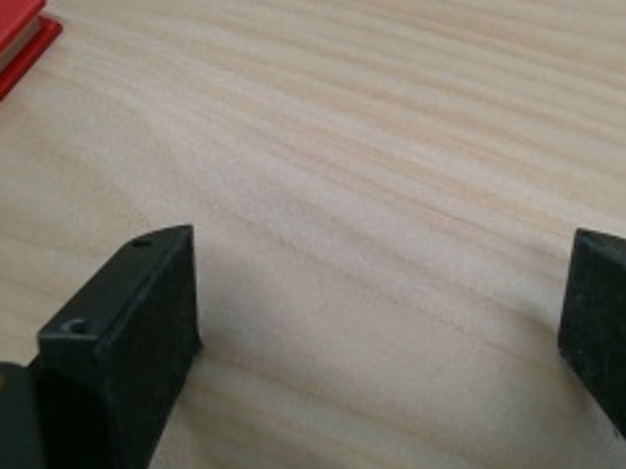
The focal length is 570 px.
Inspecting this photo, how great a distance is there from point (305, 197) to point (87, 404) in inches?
2.64

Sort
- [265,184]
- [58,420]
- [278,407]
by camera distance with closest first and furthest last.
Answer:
[58,420] → [278,407] → [265,184]

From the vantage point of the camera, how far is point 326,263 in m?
0.113

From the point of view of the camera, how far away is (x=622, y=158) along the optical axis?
0.405 feet

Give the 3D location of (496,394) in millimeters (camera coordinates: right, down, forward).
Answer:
(32, 28, 101)

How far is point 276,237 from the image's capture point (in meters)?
0.116

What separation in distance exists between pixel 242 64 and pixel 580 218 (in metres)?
0.085

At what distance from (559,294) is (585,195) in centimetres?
2.5

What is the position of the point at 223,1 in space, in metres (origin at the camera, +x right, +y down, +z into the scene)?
(-0.023, -0.061, 0.149)

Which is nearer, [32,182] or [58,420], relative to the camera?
[58,420]

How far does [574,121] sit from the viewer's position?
128 mm

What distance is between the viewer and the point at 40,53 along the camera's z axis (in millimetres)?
140

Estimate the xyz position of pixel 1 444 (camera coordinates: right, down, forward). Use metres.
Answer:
(-0.028, 0.019, 0.052)

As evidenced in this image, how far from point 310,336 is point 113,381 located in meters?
0.048

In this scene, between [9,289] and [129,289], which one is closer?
[129,289]

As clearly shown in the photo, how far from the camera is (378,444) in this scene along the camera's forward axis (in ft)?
0.319

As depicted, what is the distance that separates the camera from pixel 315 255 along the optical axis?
114 mm

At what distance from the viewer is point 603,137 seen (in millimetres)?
126

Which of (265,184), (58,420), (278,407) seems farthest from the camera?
(265,184)

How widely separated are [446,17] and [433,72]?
2.0cm

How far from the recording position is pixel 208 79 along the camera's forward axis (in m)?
0.136

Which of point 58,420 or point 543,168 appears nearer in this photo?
point 58,420

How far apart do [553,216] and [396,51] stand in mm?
55
